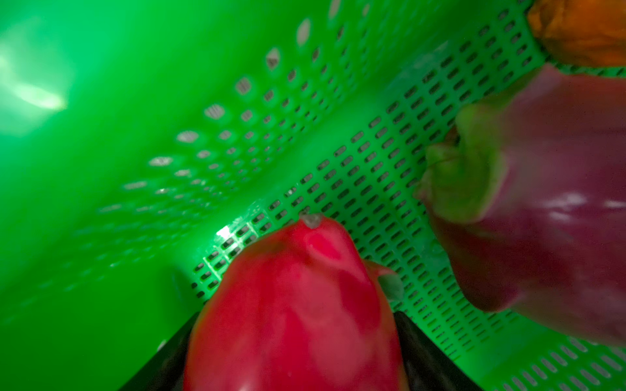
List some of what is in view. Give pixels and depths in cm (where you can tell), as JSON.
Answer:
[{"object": "magenta dragon fruit", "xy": [294, 305], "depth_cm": 6.3}, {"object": "orange ball", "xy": [582, 30]}]

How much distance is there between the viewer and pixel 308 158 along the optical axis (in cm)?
11.7

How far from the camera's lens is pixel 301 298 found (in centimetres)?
6.4

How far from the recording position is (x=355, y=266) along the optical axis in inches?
3.07

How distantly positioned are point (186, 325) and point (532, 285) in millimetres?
113

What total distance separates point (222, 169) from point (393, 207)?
0.094 m

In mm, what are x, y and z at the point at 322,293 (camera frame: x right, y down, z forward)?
(6, 28, 67)

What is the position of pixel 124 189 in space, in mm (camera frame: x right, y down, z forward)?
(-43, -2, 53)

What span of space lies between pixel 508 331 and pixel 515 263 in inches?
5.12

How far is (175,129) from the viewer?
4.8 cm

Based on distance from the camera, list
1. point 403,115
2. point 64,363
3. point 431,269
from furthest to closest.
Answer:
point 431,269 → point 403,115 → point 64,363

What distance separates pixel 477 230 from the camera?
6.8 cm

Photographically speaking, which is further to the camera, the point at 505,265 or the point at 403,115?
the point at 403,115

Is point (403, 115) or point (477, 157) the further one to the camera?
point (403, 115)

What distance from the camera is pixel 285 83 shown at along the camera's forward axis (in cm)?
6.1

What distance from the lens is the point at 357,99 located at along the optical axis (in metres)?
0.111

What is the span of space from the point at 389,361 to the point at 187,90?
8.9 centimetres

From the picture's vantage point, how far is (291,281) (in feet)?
0.217
